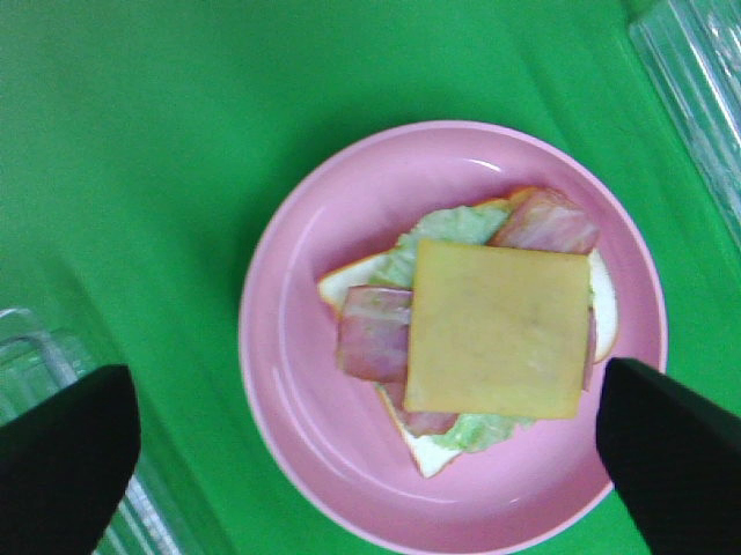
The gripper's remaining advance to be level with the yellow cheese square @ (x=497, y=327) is 0.14 m.
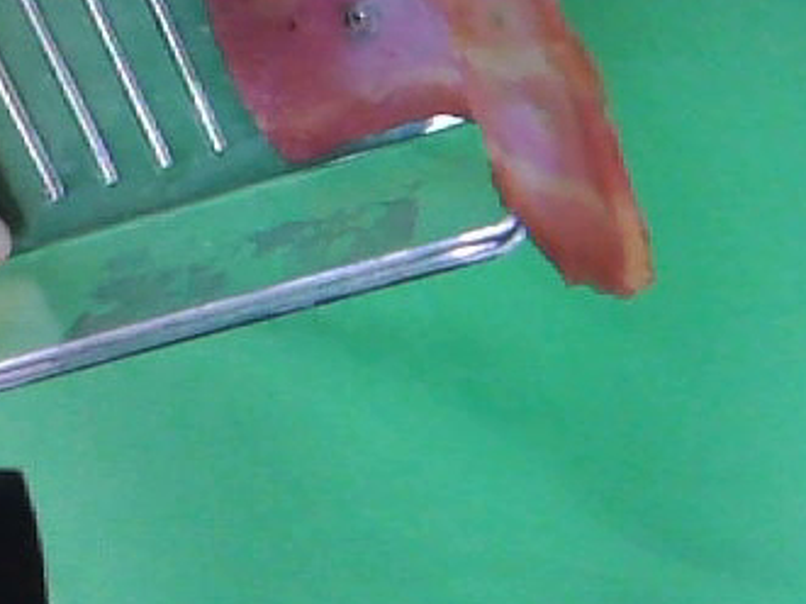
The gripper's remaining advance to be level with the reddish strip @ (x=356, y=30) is 0.11 m.
